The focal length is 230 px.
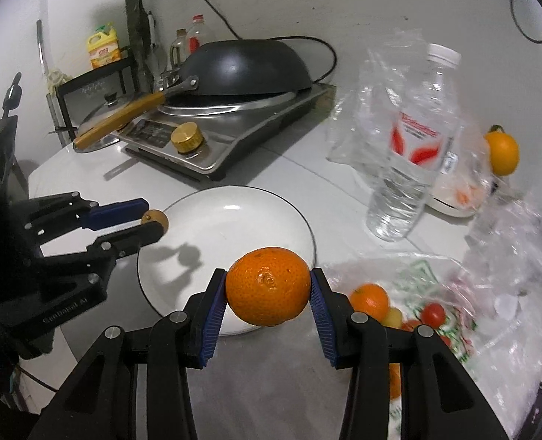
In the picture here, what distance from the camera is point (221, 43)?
1.104 feet

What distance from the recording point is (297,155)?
38.6 cm

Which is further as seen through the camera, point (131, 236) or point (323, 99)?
point (323, 99)

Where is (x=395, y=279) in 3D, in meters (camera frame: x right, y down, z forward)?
(0.126, 0.061, 0.201)

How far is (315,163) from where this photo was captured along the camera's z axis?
0.370 m

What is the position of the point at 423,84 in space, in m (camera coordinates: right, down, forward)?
(0.138, -0.120, 0.144)

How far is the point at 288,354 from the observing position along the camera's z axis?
170 mm

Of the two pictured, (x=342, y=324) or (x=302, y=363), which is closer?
(x=342, y=324)

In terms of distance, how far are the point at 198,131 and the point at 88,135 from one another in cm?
20.7

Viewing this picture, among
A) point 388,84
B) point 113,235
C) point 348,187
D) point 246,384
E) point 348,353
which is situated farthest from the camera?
point 348,187

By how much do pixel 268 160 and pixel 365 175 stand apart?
165mm

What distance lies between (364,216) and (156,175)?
0.332m

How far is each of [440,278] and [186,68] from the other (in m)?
0.519

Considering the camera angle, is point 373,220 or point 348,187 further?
point 348,187

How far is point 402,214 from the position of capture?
0.742 feet

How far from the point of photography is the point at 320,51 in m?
0.452

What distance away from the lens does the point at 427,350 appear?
5.4cm

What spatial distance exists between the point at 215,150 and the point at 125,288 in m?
0.193

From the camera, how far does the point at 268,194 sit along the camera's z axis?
264 millimetres

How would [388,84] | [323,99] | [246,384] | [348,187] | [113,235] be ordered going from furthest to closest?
[323,99], [348,187], [388,84], [246,384], [113,235]

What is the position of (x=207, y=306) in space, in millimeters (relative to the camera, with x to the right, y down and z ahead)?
(-26, 36, 87)

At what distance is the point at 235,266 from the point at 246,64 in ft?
1.221

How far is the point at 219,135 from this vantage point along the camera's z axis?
27.6 centimetres
